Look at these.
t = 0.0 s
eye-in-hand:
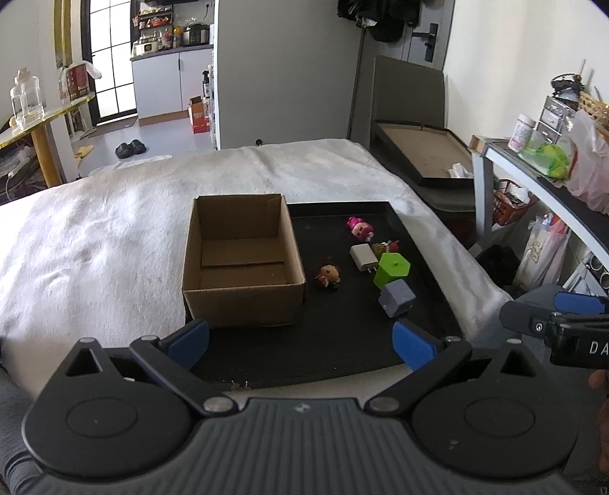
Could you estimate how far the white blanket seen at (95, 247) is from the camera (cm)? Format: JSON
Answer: {"value_cm": 47.9}
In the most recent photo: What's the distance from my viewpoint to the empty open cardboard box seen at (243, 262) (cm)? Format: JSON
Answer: {"value_cm": 45.6}
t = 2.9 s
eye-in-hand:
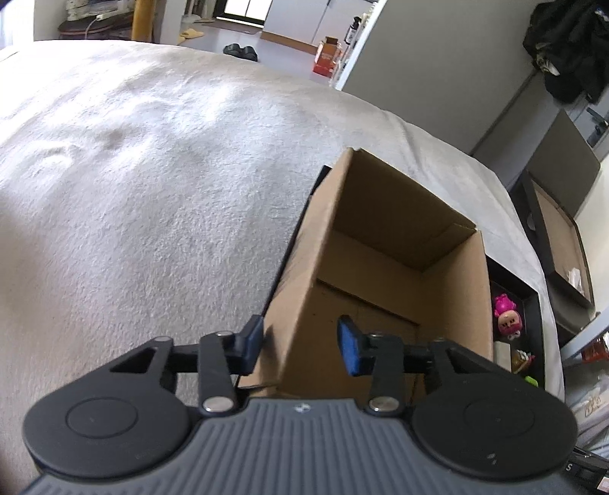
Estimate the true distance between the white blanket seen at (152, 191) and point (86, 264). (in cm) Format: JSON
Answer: {"value_cm": 10.1}
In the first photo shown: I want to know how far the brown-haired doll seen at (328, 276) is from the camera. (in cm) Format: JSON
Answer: {"value_cm": 44.0}
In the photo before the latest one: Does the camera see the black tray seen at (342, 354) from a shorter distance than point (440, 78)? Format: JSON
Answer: {"value": true}
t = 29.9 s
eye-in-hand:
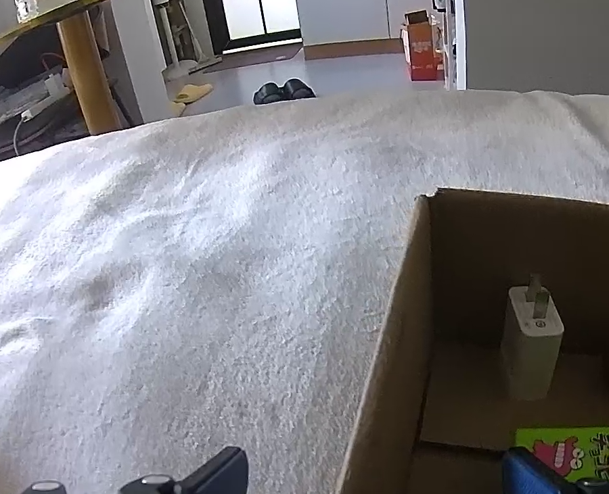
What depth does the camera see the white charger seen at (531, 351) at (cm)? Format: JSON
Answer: {"value_cm": 19.8}
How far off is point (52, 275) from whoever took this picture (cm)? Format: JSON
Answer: {"value_cm": 43.8}
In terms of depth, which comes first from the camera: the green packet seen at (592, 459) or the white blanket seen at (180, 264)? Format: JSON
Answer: {"value": "green packet"}
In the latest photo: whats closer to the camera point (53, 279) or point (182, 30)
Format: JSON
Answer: {"value": "point (53, 279)"}
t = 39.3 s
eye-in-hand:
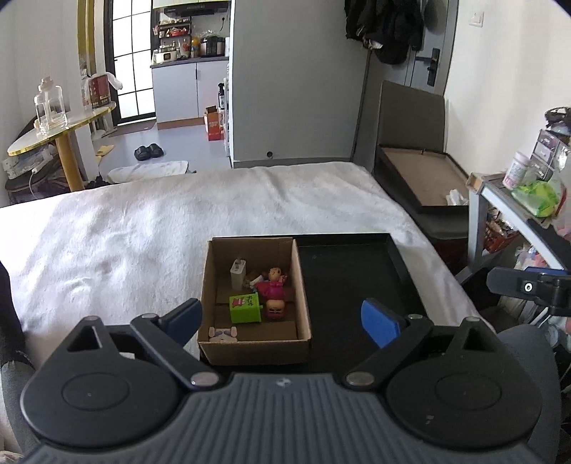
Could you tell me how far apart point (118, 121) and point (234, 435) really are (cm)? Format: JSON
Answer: {"value_cm": 364.2}
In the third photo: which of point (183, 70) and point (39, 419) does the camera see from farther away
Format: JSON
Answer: {"value": "point (183, 70)"}
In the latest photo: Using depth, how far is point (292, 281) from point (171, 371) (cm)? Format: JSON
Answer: {"value_cm": 41.6}
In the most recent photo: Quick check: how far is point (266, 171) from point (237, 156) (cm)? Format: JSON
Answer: {"value_cm": 99.1}
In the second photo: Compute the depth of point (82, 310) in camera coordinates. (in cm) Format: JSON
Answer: {"value_cm": 17.0}
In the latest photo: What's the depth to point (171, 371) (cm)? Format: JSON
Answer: {"value_cm": 6.2}
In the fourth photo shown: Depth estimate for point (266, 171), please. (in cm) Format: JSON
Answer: {"value_cm": 86.3}
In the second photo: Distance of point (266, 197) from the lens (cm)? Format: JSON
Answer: {"value_cm": 29.7}
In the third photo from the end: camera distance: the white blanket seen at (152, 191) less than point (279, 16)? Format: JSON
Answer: {"value": true}
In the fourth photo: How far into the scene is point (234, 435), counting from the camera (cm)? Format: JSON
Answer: {"value_cm": 4.1}
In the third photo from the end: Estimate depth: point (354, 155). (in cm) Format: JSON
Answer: {"value_cm": 20.8}
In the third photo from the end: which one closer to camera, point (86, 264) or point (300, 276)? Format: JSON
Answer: {"value": "point (300, 276)"}
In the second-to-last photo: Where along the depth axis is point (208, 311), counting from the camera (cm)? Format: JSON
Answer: {"value_cm": 33.3}
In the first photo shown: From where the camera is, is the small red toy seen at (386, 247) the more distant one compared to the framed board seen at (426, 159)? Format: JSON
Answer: {"value": false}
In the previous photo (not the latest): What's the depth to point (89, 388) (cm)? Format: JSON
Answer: {"value_cm": 29.4}
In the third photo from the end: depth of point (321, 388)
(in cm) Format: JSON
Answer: {"value_cm": 18.7}
